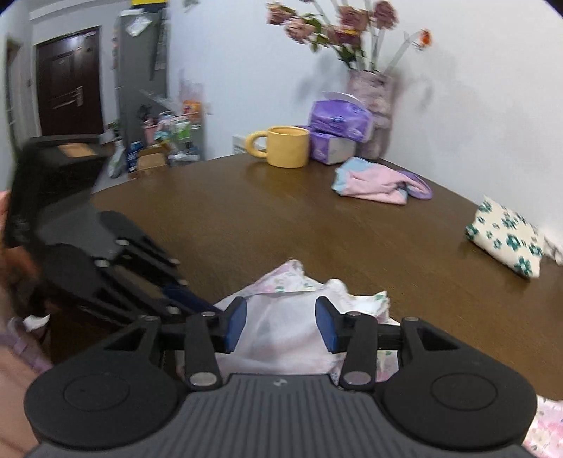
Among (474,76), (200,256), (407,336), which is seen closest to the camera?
(407,336)

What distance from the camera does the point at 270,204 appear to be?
16.76 inches

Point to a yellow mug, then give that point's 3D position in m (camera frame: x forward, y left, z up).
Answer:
[285, 146], at (0.538, -0.009, 0.197)

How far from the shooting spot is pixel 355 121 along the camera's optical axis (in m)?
0.517

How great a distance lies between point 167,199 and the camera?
0.426 metres

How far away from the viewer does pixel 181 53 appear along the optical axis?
1714 mm

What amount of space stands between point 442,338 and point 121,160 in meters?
3.064

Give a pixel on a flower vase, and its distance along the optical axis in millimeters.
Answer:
(373, 88), 546 millimeters

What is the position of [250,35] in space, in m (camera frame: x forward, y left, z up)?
(1.007, 0.152, 0.998)

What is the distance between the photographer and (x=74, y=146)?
140 millimetres

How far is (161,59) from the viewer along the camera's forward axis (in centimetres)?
201.6

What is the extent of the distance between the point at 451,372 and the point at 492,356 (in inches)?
9.79

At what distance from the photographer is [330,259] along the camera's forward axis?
31.7cm

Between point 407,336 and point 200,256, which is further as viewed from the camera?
point 200,256

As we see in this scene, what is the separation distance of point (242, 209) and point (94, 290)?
0.291 meters

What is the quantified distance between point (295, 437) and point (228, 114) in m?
1.595

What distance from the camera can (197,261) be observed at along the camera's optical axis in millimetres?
300

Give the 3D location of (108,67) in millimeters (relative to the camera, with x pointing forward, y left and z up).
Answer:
(2545, 2472, 2447)

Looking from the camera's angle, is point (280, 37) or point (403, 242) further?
point (280, 37)
